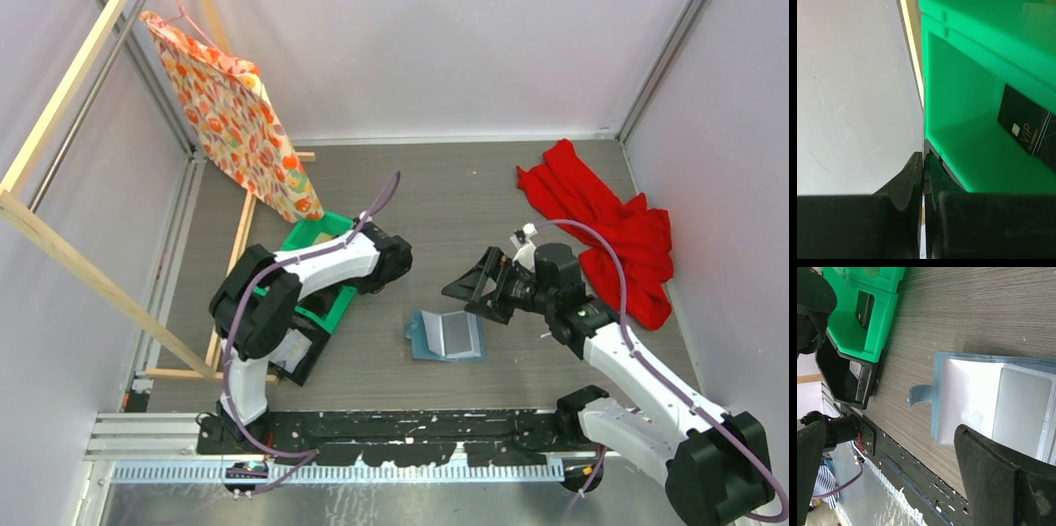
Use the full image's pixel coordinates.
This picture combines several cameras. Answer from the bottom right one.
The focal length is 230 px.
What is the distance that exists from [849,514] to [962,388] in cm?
76.0

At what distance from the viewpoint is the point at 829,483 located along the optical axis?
2.779 feet

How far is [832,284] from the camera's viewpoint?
41.7 centimetres

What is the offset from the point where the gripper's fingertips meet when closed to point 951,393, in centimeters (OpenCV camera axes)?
(4.9, -2.3, 9.7)

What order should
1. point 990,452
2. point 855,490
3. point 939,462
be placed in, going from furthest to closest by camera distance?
point 855,490 → point 939,462 → point 990,452

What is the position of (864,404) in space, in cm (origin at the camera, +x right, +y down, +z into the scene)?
(-12.4, 1.6, 45.7)

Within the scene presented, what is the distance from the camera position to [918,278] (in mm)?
322

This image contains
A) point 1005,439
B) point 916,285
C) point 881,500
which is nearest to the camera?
point 1005,439

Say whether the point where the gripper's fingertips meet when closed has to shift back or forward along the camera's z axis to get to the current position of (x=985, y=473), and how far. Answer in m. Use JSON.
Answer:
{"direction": "back", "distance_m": 0.044}

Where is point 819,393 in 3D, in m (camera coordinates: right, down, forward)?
(-0.389, -0.011, 0.805)

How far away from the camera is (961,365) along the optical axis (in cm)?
23.8

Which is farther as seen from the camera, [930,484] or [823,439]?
[930,484]

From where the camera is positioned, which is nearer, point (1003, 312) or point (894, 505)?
point (1003, 312)

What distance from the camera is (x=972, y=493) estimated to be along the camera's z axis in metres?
0.120

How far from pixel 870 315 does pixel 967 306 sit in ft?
0.726

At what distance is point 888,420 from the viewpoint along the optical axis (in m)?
0.451

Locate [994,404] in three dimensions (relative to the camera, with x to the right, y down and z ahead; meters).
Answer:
(0.065, 0.008, 0.238)

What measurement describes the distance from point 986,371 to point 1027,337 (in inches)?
1.80

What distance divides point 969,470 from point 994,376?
0.432ft

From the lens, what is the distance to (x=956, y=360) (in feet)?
0.781

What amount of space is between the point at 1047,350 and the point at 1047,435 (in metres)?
0.074

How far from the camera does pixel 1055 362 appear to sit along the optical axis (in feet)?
0.684

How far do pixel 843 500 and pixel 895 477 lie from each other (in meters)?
0.477

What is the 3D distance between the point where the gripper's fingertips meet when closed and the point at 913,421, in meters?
0.242

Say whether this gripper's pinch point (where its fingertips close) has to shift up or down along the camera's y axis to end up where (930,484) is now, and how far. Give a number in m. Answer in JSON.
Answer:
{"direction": "down", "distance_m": 0.122}

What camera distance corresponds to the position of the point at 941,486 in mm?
358

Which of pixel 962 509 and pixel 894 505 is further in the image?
pixel 894 505
